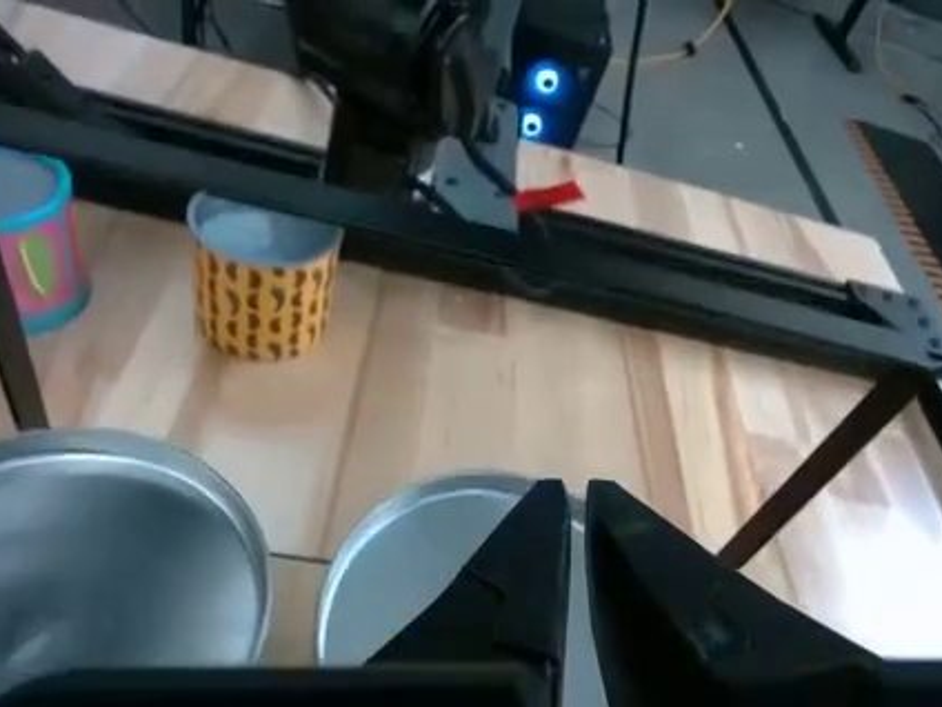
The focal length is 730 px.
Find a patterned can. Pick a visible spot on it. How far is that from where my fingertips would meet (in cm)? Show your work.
Where the fingertips would meet: pixel (593, 519), depth ≈ 10.9 cm
Patterned can: pixel (267, 254), depth ≈ 31.4 cm
Forward = object depth - fingertip depth = 31.4 - 10.9 = 20.5 cm
Right of the fingertips ≈ -12.1 cm
Down from the fingertips ≈ -8.0 cm
Distance = √(forward² + right² + down²) = √(20.5² + (-12.1)² + (-8.0)²) = 25.1 cm
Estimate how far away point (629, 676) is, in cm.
7.8
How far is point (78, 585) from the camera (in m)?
0.111
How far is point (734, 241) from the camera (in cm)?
51.2
